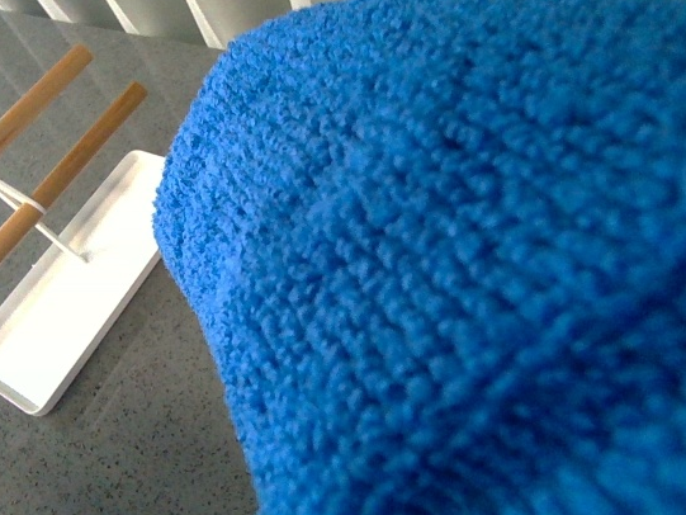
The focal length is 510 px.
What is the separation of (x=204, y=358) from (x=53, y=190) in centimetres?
15.4

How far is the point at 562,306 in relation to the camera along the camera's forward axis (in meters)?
0.050

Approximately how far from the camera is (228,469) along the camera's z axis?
1.047 feet

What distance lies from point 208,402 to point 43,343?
0.150 metres

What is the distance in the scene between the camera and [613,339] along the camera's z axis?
4.9 cm

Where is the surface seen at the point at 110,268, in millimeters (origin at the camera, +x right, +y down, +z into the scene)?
(-193, 9, 411)

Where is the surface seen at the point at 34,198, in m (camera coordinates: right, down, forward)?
(-0.198, -0.038, 0.315)

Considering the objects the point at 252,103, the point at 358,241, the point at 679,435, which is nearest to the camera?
the point at 679,435

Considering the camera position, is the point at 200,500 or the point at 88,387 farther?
the point at 88,387

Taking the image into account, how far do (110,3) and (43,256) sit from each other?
0.362 m

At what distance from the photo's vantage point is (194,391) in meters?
0.352

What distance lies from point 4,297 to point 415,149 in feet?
1.526

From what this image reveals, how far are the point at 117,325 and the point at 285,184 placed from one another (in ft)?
1.185

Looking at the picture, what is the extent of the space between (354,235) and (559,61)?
32mm

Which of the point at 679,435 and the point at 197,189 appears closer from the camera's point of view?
the point at 679,435

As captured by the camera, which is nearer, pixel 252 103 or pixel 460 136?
pixel 460 136

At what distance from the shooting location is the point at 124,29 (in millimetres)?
639

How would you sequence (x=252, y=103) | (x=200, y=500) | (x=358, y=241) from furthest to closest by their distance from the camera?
(x=200, y=500) > (x=252, y=103) > (x=358, y=241)

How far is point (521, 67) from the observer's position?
0.063 meters

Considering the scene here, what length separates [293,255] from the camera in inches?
2.74

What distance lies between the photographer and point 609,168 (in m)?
0.053

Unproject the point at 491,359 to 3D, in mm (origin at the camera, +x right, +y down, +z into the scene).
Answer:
(15, 10, 52)

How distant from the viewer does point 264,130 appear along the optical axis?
84mm
